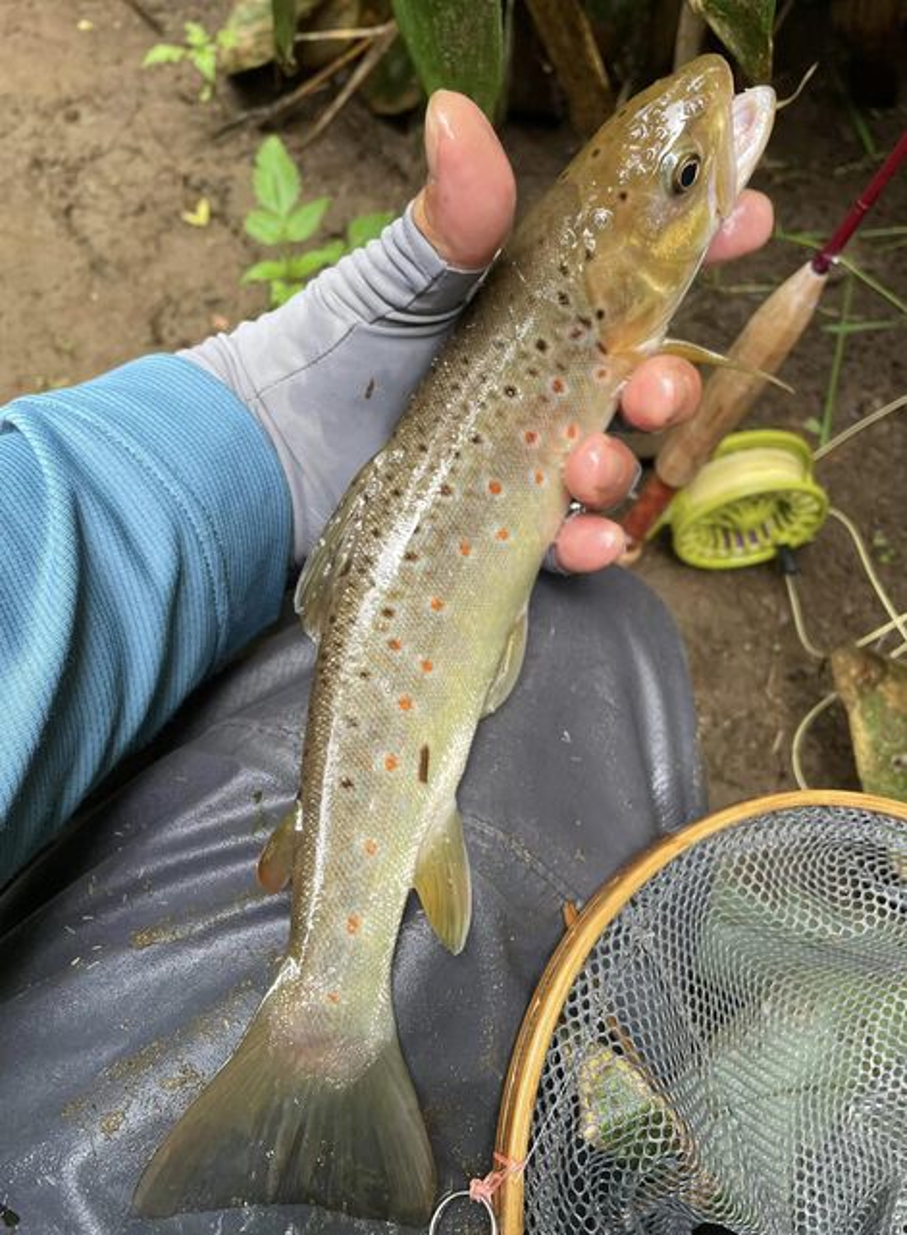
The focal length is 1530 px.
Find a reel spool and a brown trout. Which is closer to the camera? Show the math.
Reel spool: at (748, 501), depth ≈ 52.7 cm
Brown trout: at (443, 654), depth ≈ 38.1 cm
Depths: 38.1 < 52.7
Closer to the camera: brown trout
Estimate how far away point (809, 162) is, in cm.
63.5
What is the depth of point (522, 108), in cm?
65.2
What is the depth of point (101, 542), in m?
0.372
